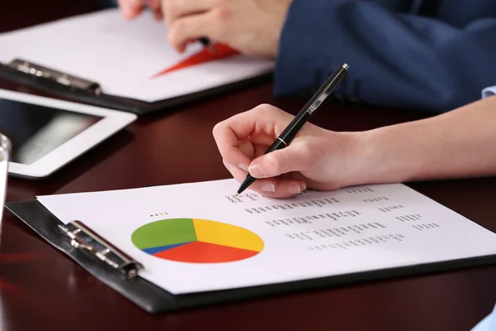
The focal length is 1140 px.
The longest measurement of the black pen at 302,118 is around 137 millimeters.
The black pen at 302,118 is approximately 9 millimeters in width.
In this photo, of the black pen at 302,118 and the metal clipboard clip at 55,76, the one closer to the camera is the black pen.
